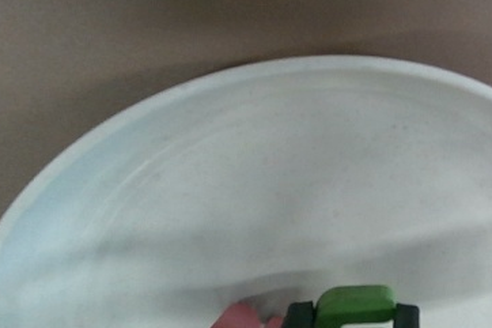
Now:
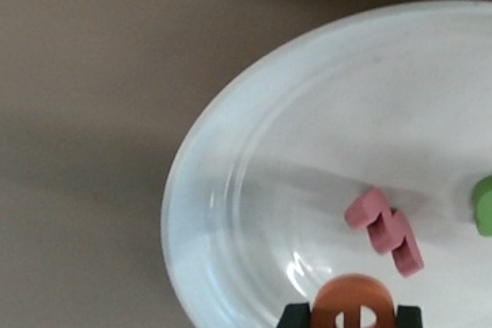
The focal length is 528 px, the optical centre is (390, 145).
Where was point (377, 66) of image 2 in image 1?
[160, 183]
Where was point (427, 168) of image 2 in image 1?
[280, 261]
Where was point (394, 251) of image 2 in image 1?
out of view
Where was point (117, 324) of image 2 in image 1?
out of view
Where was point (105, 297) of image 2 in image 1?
out of view
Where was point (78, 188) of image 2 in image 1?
out of view
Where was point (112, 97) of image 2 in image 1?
out of view
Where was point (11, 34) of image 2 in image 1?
out of view
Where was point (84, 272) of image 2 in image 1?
out of view
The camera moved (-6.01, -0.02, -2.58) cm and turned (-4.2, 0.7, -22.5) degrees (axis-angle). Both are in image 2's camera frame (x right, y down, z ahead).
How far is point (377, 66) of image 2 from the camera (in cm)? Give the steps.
In image 1: (160, 183)
Lens distortion: small
With the camera's turn undone = (160, 183) rotated by (4.2, -0.7, 22.5) degrees = (162, 52)
Disparity in x = 162 - 377 = -215 px
Pixels from centre = 162 - 390 = -228 px
Depth = (focal length * move right - pixels from centre * move ahead) / disparity = (528 * (-6.01) - (-228) * (-2.58)) / (-215) = (-3173.28 - 588.24) / (-215) = -3761.52 / (-215) = 17.5 cm
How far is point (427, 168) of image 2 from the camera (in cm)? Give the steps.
In image 1: (280, 261)
Lens distortion: small
With the camera's turn undone = (280, 261) rotated by (4.2, -0.7, 22.5) degrees = (246, 171)
Disparity in x = 246 - 427 = -181 px
Pixels from centre = 246 - 390 = -144 px
Depth = (focal length * move right - pixels from centre * move ahead) / disparity = (528 * (-6.01) - (-144) * (-2.58)) / (-181) = (-3173.28 - 371.52) / (-181) = -3544.8 / (-181) = 19.6 cm
